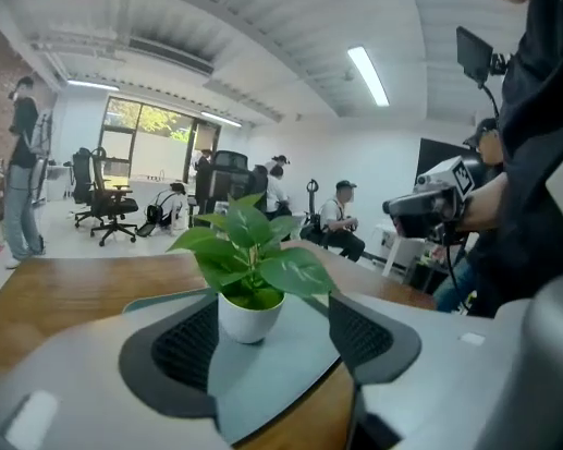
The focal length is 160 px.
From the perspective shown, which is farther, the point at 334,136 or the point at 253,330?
the point at 334,136

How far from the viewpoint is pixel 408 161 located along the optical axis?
231.0cm

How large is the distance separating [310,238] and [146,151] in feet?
15.478

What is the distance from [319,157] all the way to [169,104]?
13.827 ft

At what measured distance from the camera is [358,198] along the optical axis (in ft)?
9.652

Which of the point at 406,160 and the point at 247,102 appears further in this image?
the point at 247,102

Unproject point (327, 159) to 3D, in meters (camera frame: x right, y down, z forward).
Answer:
(0.990, -1.390, 3.289)

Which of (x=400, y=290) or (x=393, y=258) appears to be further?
(x=393, y=258)

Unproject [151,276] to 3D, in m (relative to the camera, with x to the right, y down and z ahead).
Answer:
(-0.282, 0.118, 0.298)

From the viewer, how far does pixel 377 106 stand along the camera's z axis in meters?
2.461

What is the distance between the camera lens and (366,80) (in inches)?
55.99

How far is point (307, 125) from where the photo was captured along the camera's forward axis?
353.4cm

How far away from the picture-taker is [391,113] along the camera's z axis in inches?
92.33

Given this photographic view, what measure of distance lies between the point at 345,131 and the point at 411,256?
2.696m

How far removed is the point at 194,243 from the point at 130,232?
7.179ft

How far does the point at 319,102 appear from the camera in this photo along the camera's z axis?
286.2 cm

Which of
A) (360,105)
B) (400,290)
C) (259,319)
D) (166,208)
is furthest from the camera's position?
(360,105)

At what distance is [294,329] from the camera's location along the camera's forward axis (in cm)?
25.5

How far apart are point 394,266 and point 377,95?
274.0 centimetres

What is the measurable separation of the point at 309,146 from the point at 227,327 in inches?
154.82

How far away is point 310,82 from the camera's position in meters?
2.116

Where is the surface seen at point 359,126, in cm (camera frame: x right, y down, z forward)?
(158.2, -192.2, 277.0)

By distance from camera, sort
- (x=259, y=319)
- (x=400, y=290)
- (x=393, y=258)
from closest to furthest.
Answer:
(x=259, y=319), (x=400, y=290), (x=393, y=258)
